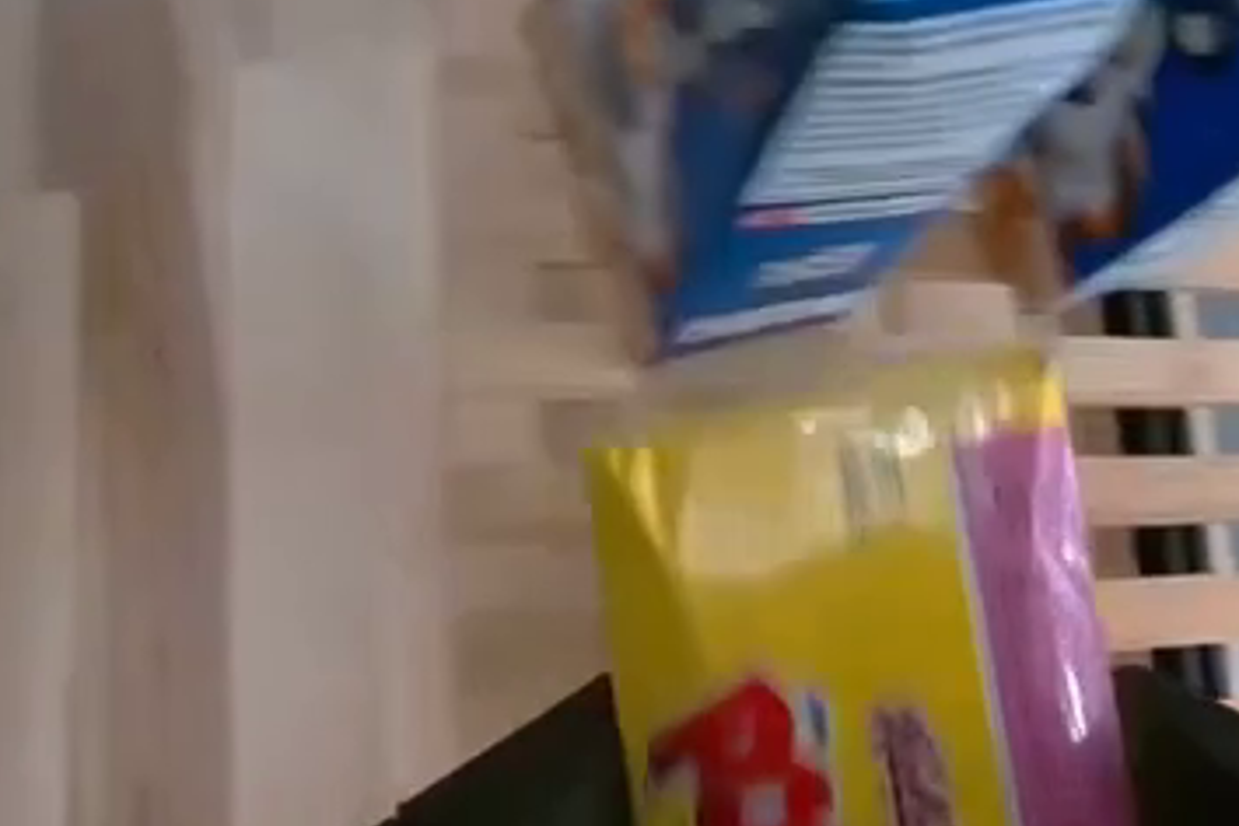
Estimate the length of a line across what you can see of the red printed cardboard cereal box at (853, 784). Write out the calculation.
Real size ≈ 3.9 cm
Edge pixels: (643, 818), (1116, 744)
Size in pixels = √((1116 - 643)² + (818 - 744)²) = 479 px
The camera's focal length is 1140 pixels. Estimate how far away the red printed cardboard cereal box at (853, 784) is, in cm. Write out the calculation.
Depth = focal length × real size / size in pixels = 1140 × 3.9 / 479 = 9.3 cm
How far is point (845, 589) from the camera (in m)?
0.09
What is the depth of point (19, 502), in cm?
33.3
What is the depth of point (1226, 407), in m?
0.26
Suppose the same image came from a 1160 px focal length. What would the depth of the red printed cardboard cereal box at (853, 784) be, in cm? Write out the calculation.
Depth = focal length × real size / size in pixels = 1160 × 3.9 / 479 = 9.4 cm
